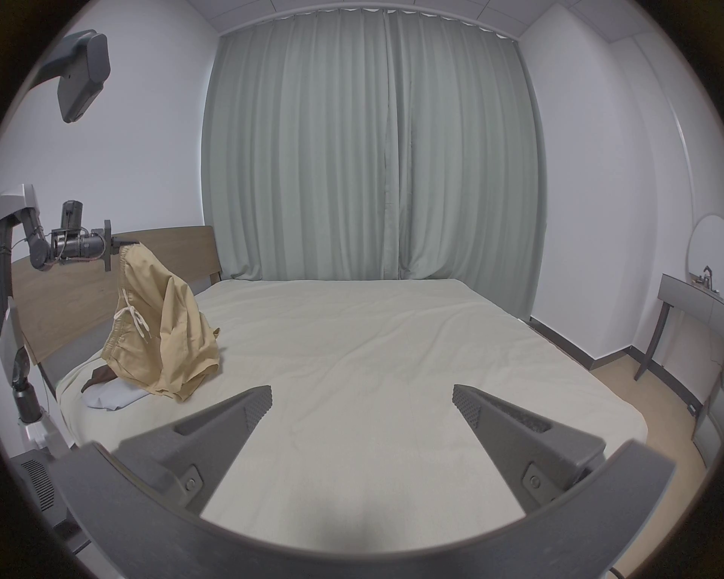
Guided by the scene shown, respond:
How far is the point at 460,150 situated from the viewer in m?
1.118

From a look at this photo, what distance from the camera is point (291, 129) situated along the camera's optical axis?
113.6cm

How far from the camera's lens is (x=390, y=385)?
0.457m

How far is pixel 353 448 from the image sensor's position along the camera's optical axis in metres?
0.303

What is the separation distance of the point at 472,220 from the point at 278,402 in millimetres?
1543

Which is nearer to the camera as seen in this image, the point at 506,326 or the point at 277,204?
the point at 506,326

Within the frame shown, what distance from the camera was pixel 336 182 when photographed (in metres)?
1.268

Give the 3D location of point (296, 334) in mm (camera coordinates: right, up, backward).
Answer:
(-245, -168, -707)

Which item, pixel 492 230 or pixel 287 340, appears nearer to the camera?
pixel 287 340

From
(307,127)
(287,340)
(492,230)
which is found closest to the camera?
(287,340)

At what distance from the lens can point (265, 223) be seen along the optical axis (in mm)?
1368

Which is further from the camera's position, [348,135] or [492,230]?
[492,230]

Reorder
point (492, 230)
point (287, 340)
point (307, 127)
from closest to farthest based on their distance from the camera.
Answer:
point (287, 340) → point (307, 127) → point (492, 230)

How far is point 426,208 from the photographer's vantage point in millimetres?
1283

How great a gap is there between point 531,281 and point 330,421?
72.64 inches

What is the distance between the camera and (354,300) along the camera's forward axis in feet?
3.455

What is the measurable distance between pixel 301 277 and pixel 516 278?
177.3 centimetres

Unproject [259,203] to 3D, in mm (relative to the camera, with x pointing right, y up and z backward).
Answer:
(-765, 650, -1300)

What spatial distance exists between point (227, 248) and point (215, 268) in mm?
205

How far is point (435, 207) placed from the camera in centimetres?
127.5

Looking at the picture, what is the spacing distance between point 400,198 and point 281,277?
108.8 cm

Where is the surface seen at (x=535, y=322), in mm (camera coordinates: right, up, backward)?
(1531, -283, -1349)

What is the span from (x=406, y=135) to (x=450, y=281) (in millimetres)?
1097
